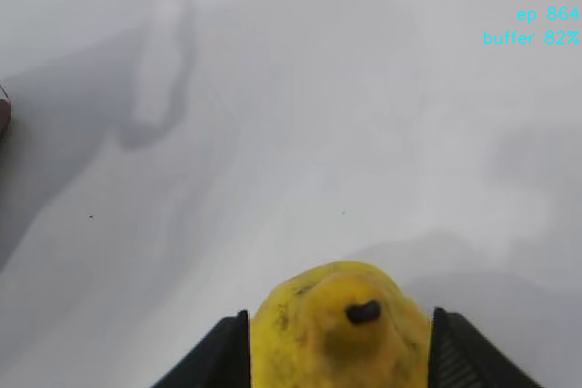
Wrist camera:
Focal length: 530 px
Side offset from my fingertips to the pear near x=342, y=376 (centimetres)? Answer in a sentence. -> Seen from the wrist camera, the pear near x=342, y=376 is offset from the fingertips by 0.2 cm to the right.
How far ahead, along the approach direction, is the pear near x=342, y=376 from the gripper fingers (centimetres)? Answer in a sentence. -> To be level with the pear near x=342, y=376, the gripper must still advance 1.9 cm.
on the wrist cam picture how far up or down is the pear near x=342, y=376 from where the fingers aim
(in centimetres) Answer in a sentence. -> In tool coordinates, the vertical delta from the gripper's pointing axis to the pear near x=342, y=376 is 2.4 cm down.
